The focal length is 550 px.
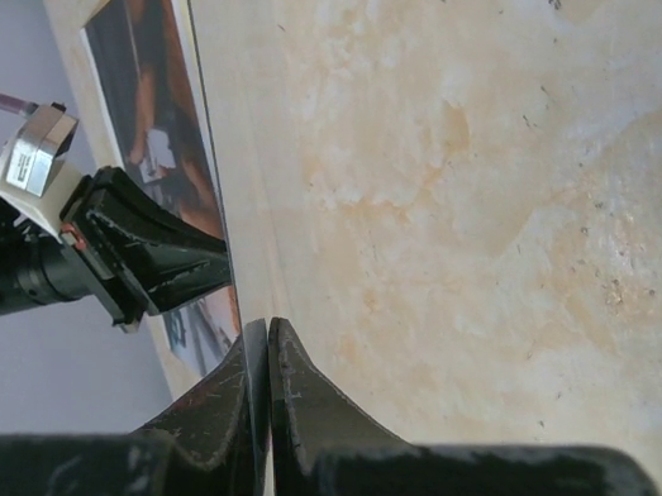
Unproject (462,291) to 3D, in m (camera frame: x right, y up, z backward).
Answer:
(0.055, -0.018, -0.236)

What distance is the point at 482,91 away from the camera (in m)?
0.199

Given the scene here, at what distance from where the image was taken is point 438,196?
0.762ft

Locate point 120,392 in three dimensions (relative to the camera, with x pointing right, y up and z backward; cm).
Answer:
(-32.6, -22.5, -82.0)

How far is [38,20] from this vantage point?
796 mm

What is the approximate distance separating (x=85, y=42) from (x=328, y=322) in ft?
1.552

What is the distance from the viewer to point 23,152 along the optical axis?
310 millimetres

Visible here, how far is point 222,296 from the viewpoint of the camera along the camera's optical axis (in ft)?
1.560

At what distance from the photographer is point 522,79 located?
7.30 inches

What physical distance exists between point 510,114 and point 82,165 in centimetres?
74.0

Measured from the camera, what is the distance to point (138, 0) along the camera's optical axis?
0.434 m

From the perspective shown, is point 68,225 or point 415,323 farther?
point 68,225

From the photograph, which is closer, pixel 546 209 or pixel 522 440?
pixel 546 209

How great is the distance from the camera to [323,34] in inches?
10.31

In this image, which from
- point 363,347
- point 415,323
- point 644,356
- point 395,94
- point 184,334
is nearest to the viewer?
point 644,356

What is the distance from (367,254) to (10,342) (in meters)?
0.675

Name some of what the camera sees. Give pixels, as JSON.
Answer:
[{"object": "pane", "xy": [234, 109]}]

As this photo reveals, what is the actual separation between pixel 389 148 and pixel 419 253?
4.9 centimetres
